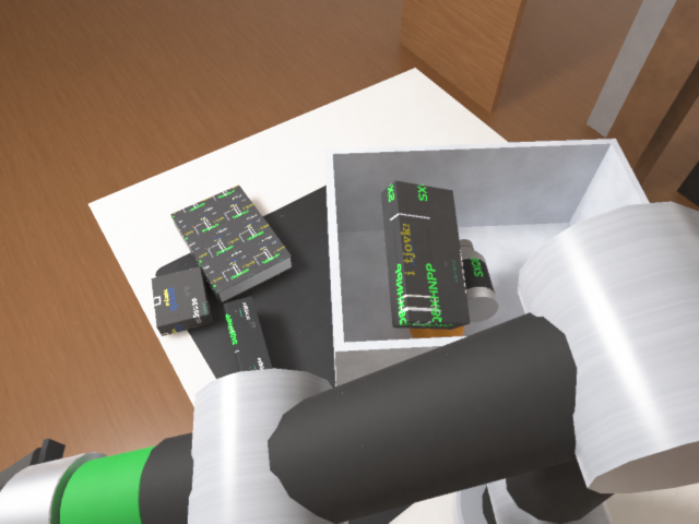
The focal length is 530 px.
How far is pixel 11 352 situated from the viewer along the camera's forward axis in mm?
1483

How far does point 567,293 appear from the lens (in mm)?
252

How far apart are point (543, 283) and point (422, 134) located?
2.501 ft

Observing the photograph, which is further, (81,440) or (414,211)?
(81,440)

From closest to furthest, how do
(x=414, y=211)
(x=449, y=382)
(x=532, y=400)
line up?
(x=532, y=400) < (x=449, y=382) < (x=414, y=211)

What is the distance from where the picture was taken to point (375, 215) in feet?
2.680

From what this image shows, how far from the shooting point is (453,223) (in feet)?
2.195

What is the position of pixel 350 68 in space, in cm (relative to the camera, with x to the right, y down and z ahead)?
(0.2, -83.1, 227.6)

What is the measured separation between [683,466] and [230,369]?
56.9cm

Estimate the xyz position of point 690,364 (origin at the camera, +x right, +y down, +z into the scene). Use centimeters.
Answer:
(13.4, 4.0, 20.9)

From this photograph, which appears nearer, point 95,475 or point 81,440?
point 95,475

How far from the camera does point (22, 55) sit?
2.314 m

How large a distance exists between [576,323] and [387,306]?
1.721ft

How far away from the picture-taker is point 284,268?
2.618 feet

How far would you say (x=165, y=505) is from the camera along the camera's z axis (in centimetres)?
32.6

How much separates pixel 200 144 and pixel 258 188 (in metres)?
1.196

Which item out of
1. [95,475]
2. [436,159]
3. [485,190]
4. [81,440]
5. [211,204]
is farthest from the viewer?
[81,440]

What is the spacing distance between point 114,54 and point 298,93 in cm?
86.5

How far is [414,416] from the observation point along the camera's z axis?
0.897ft

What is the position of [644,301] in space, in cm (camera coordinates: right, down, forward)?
(12.7, 1.7, 22.8)

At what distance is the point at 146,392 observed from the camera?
4.649 feet

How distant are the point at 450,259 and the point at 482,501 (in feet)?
0.904

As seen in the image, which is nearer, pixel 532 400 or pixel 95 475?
pixel 532 400
